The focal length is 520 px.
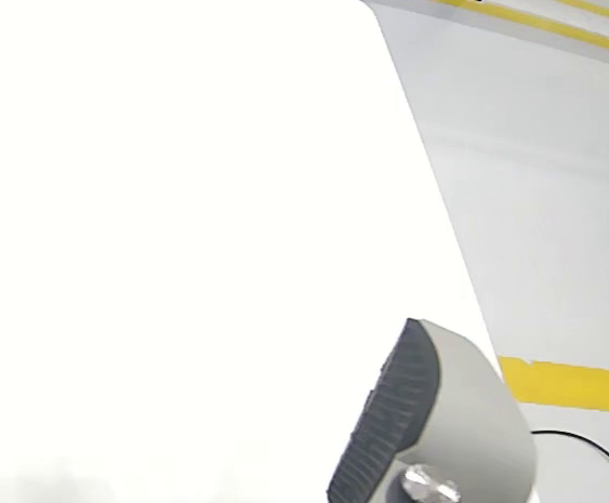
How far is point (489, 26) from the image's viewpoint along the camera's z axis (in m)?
2.16

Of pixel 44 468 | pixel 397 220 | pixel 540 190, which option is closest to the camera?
pixel 44 468

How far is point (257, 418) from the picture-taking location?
219mm

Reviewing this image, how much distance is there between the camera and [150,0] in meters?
0.39

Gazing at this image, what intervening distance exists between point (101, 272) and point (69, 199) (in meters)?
0.05

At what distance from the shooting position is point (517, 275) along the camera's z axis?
1421 mm

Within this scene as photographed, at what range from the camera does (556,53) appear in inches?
86.35

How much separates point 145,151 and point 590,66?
90.99 inches

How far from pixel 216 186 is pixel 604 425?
1.33 meters

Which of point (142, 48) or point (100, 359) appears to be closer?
point (100, 359)

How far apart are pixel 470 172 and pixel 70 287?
1.48m

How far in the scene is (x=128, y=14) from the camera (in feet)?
1.21

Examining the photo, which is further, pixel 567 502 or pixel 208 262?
pixel 567 502

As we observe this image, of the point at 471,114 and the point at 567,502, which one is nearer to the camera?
the point at 567,502

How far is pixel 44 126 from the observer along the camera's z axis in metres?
0.28

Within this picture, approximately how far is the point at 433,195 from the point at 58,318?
246 millimetres

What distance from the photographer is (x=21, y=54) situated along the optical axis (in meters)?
0.30

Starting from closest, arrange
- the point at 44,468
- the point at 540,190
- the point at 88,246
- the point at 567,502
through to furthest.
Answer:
the point at 44,468
the point at 88,246
the point at 567,502
the point at 540,190

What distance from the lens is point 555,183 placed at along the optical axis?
1691 mm

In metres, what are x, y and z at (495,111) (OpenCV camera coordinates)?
(0.563, -0.410, 1.799)

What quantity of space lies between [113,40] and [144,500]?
0.30 meters

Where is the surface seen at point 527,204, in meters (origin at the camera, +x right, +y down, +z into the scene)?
(0.576, -0.111, 1.586)

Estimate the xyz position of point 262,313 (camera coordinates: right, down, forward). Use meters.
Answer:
(-0.020, 0.032, 0.252)
